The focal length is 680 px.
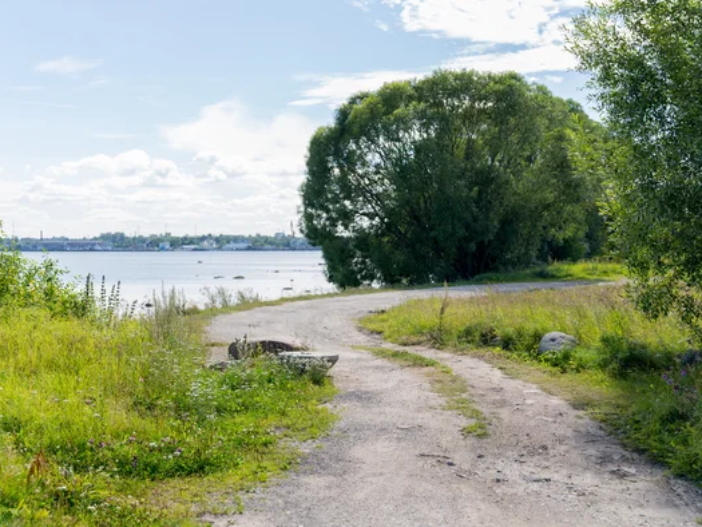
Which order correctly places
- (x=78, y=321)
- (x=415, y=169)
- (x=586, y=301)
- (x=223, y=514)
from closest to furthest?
(x=223, y=514), (x=78, y=321), (x=586, y=301), (x=415, y=169)

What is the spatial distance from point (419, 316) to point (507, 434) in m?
9.03

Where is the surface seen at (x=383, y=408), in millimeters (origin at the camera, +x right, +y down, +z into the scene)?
(440, 1991, 9326)

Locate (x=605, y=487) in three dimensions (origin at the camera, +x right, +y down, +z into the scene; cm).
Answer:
(244, 215, 659)

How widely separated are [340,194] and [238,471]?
3185 cm

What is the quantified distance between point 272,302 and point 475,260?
18327 millimetres

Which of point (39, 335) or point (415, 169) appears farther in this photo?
point (415, 169)

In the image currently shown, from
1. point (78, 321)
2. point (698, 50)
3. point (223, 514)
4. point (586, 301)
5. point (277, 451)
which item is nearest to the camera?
point (223, 514)

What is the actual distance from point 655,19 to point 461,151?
2794 centimetres

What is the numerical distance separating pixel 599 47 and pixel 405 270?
2694 cm

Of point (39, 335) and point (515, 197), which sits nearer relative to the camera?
point (39, 335)

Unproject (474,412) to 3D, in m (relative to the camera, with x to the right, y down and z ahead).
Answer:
(1.63, 1.97, 9.01)

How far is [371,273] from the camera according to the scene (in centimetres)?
3954

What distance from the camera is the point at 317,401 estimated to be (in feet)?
31.4

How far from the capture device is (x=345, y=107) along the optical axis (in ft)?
132

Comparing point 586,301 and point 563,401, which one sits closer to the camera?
point 563,401

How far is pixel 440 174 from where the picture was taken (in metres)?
35.7

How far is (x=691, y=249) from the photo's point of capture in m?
9.83

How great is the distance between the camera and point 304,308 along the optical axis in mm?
22110

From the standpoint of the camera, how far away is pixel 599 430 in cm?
841

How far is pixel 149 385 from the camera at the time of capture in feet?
28.7

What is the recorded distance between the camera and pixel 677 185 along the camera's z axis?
9.46m

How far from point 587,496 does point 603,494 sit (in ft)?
0.61
